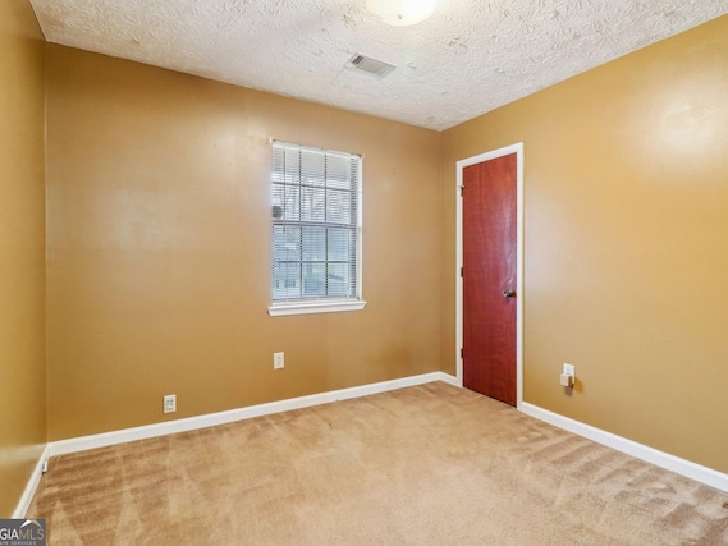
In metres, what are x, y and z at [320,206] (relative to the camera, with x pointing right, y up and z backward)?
(-0.38, 0.60, -3.42)

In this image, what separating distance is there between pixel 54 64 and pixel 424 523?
3.44 metres

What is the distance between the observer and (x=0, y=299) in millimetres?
1639

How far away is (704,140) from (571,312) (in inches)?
52.6

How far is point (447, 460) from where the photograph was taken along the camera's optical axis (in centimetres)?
239

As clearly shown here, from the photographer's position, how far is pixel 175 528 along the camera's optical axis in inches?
70.9

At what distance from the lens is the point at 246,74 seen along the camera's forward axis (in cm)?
284

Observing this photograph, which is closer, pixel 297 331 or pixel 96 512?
pixel 96 512

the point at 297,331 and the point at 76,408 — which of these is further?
the point at 297,331

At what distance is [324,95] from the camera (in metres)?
3.18

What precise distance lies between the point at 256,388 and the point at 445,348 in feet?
6.50

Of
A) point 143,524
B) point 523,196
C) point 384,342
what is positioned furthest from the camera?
point 384,342

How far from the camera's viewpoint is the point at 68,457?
246 cm

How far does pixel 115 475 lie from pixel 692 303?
3.53 metres

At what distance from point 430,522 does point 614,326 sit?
5.89ft

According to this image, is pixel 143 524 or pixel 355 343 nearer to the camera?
pixel 143 524

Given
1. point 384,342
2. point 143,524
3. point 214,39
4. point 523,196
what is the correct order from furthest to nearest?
point 384,342 → point 523,196 → point 214,39 → point 143,524

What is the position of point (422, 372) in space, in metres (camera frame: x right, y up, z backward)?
(0.62, -1.05, -3.98)

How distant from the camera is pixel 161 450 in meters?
2.55

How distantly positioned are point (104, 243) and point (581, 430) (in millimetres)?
3589

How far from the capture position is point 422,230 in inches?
156

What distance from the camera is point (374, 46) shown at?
2440 millimetres

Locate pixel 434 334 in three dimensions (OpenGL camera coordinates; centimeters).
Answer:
(76, -66, -406)
